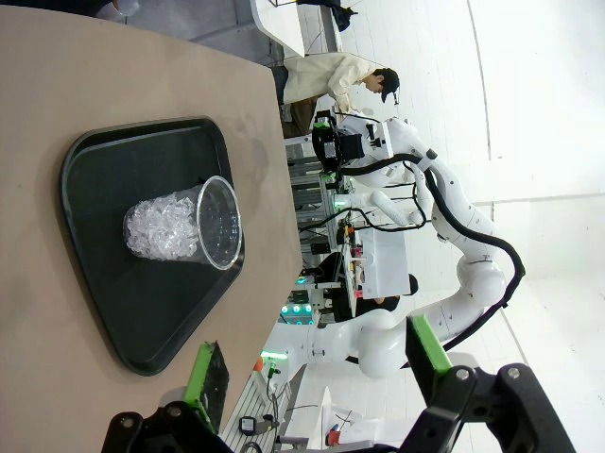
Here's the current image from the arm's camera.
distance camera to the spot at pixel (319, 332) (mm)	931
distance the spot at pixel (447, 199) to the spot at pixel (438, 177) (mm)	58
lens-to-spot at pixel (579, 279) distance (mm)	3762
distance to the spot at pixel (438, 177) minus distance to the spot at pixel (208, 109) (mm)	266
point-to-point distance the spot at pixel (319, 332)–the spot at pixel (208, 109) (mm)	657
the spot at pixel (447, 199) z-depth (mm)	763
